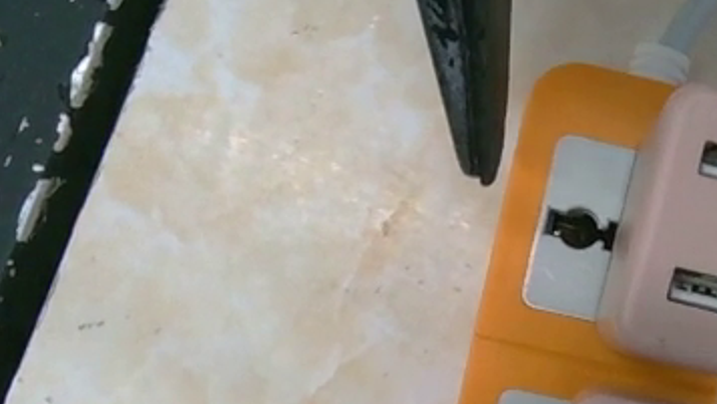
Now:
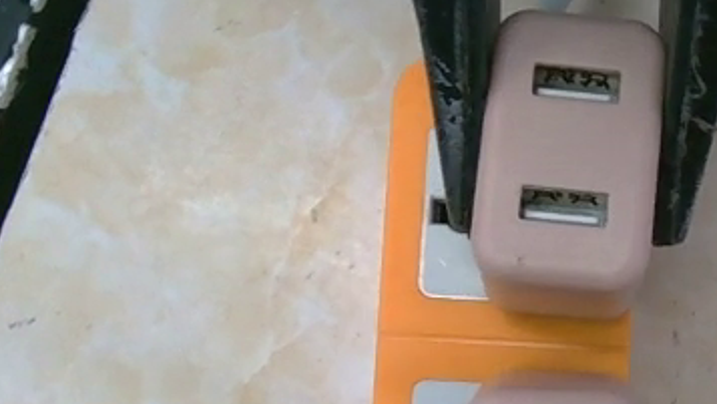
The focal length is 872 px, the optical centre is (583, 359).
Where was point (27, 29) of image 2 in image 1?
[102, 26]
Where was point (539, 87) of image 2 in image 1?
moved
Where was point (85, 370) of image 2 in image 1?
[152, 375]
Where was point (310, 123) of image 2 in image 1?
[384, 134]
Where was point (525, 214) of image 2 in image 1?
moved
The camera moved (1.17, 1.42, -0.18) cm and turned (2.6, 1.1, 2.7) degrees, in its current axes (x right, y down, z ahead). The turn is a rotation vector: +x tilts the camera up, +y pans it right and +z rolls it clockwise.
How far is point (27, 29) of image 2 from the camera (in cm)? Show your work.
Same point in image 1: (102, 26)
Lens distortion: too large to triangulate
Depth by eye: about 19.2 cm
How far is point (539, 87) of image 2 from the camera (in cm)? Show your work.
Same point in image 1: it moved, so can't triangulate
Depth by eye: about 12.3 cm
